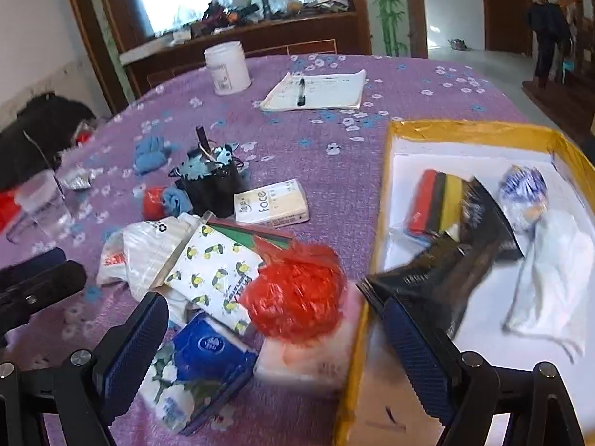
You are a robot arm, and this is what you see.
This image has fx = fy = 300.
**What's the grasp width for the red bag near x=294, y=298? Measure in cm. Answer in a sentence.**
Edge to edge, the red bag near x=294, y=298 spans 5.1cm.

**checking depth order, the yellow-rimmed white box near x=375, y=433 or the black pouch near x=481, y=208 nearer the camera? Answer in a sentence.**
Of the yellow-rimmed white box near x=375, y=433 and the black pouch near x=481, y=208, the camera is closer to the yellow-rimmed white box.

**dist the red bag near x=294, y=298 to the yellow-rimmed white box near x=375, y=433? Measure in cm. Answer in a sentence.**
The red bag near x=294, y=298 and the yellow-rimmed white box near x=375, y=433 sit about 9.4cm from each other.

